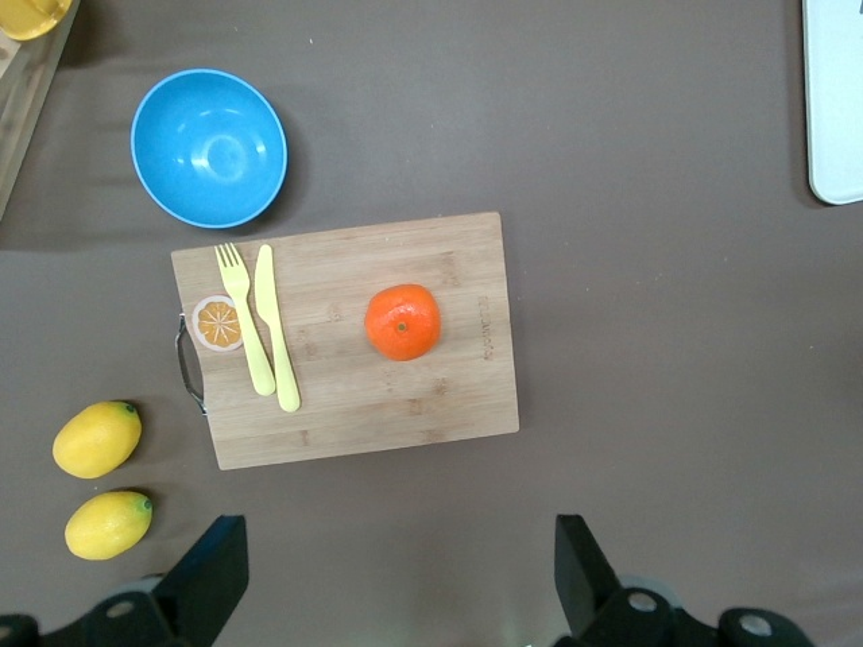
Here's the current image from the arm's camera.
Considering only width, is the orange at (402, 316) too wide to pass between fingers opened to 15 cm?
=> no
the spot where the cutting board at (367, 403) is: what camera-relative move (left/right, up/down, forward/back) gets the orange at (402, 316) there? Measure in cm.
=> 4.2 cm to the left, 9.1 cm down, 7.3 cm forward
